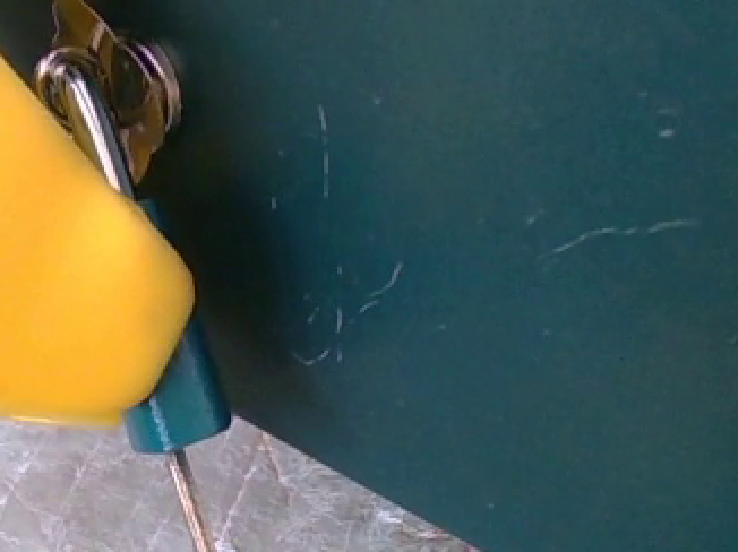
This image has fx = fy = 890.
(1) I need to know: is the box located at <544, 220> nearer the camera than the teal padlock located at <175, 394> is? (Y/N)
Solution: Y
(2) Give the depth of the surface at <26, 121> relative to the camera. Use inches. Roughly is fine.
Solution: 3 inches.
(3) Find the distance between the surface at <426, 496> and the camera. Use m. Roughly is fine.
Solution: The camera is 0.09 meters from the surface at <426, 496>.
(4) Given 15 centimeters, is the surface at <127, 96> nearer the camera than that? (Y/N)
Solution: Y
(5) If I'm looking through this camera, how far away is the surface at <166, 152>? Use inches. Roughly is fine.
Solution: The camera is 4 inches from the surface at <166, 152>.
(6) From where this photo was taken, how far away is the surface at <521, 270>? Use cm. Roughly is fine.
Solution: Its depth is about 7 centimeters.
